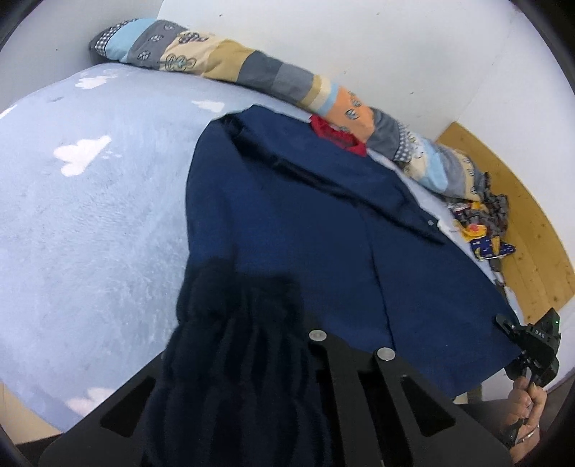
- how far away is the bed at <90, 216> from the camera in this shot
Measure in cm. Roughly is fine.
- Somewhere near 16 cm.
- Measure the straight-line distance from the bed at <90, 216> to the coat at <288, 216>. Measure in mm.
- My estimate is 224 mm.
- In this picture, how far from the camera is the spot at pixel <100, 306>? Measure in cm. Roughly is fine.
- Roughly 12 cm from the viewpoint.
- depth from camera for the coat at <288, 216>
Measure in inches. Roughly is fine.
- 10 in or so.
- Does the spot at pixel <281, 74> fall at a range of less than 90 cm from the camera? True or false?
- True
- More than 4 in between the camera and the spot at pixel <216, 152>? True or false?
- True
